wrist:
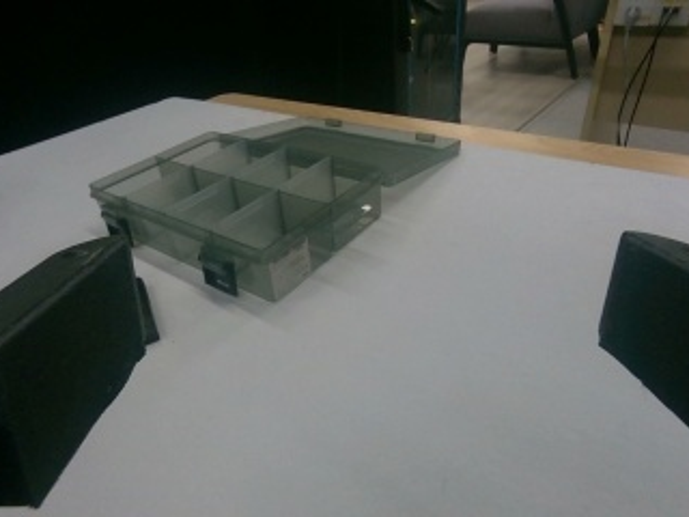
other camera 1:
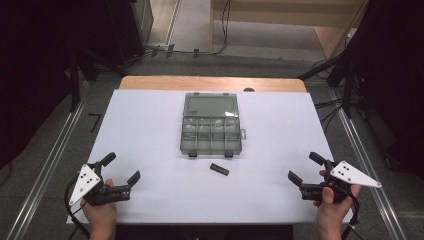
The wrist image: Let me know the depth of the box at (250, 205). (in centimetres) 31.5 cm from the camera.
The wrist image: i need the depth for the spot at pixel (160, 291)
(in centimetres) Somewhere near 31.0 cm.
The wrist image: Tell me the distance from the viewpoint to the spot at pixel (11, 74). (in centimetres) The camera is 69.4 cm from the spot at pixel (11, 74).
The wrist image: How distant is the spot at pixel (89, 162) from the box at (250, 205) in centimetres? Just about 31.8 cm.
